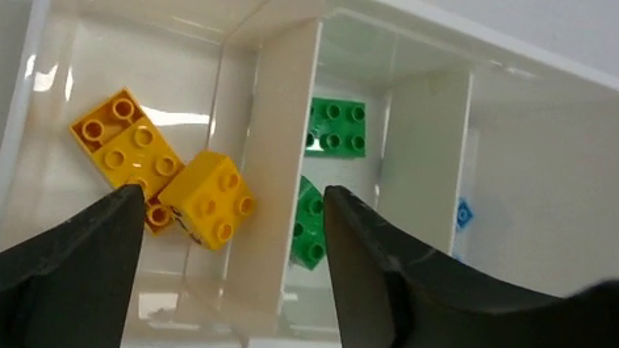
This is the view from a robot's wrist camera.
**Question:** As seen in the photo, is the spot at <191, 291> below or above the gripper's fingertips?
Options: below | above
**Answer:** below

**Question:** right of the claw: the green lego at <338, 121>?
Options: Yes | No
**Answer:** Yes

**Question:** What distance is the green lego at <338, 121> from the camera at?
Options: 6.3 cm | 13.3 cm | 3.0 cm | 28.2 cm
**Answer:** 28.2 cm

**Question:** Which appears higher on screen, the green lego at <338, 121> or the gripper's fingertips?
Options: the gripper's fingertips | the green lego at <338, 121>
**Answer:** the green lego at <338, 121>

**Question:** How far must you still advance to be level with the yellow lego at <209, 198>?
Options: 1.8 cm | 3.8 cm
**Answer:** 3.8 cm

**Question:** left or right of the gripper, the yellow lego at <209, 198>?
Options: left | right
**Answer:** left

